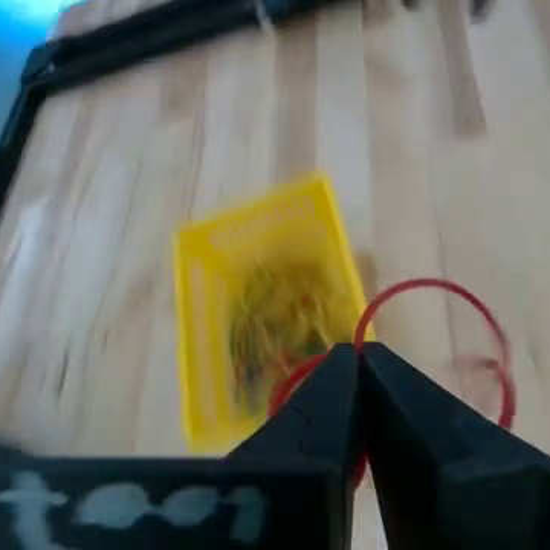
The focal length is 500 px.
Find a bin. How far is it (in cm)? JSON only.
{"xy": [262, 306], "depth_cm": 33.9}
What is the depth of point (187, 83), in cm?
51.0
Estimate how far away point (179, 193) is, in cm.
43.9
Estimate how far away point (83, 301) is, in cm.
41.9
